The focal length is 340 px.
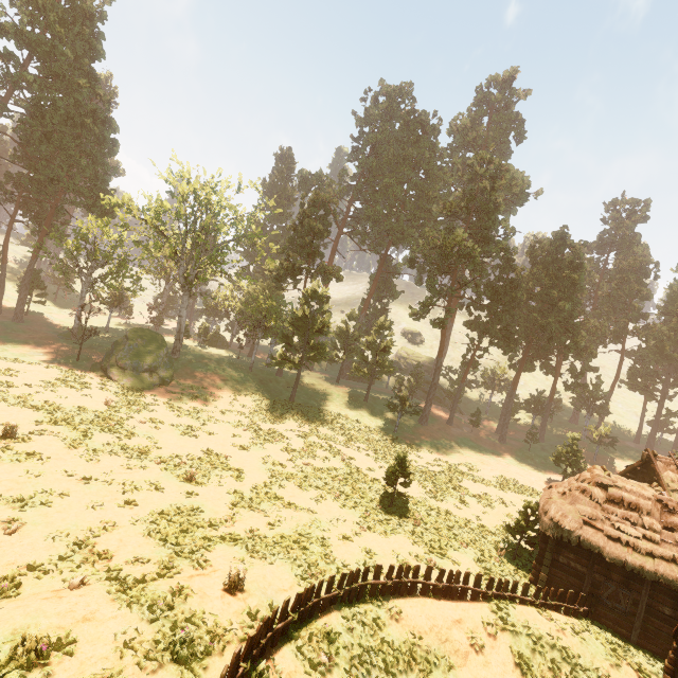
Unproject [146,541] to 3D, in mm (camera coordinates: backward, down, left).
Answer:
(-12875, 7705, 7303)

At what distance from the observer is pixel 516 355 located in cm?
4994

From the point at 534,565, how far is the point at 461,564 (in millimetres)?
4091

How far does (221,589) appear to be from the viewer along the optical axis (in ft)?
35.7

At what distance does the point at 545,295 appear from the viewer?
45.0 metres

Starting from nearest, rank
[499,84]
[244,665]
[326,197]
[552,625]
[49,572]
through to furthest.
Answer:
[244,665], [49,572], [552,625], [326,197], [499,84]

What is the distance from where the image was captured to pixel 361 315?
199 feet

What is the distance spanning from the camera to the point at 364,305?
6075 centimetres

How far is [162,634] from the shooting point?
8.49 meters

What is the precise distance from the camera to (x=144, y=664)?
7602 mm

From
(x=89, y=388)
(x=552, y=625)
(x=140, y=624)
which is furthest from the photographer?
(x=89, y=388)

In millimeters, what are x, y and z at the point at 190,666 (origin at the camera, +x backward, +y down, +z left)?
(-8008, 7745, 3516)

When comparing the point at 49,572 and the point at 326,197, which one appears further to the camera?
the point at 326,197

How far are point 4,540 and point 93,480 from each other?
16.0 ft

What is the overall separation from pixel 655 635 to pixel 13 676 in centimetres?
2293

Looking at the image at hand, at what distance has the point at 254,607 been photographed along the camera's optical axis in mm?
10680

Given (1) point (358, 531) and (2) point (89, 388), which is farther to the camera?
(2) point (89, 388)

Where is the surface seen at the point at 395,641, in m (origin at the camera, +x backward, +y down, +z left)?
(-12.17, 10.86, -2.03)

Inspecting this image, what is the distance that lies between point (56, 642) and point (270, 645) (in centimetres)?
526

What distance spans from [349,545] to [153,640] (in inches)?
385

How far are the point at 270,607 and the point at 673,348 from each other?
71317 mm

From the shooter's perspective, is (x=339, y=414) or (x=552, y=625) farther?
(x=339, y=414)

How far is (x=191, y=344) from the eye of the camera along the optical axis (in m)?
50.6
